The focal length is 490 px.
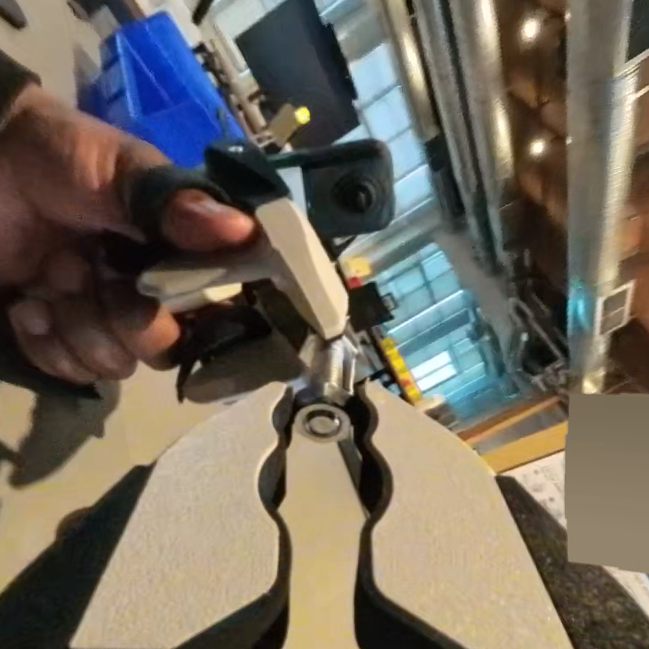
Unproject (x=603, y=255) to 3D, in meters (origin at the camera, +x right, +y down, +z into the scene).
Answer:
(2.258, -0.489, 4.177)

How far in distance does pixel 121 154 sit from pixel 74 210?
0.091 ft

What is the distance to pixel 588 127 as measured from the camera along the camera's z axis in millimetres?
3513

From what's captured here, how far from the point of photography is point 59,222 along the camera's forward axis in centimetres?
20.5

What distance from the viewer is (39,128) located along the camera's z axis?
0.642 ft

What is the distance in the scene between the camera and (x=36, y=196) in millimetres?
198

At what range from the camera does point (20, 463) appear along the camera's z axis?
7.11 inches

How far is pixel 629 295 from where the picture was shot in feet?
15.19

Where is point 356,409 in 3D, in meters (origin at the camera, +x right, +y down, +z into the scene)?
(0.008, 0.022, 0.117)

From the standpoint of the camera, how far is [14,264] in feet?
0.68

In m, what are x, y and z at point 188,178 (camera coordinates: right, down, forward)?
(-0.045, -0.045, 0.174)

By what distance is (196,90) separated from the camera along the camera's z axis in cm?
62.5

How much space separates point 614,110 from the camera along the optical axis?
324.5 centimetres
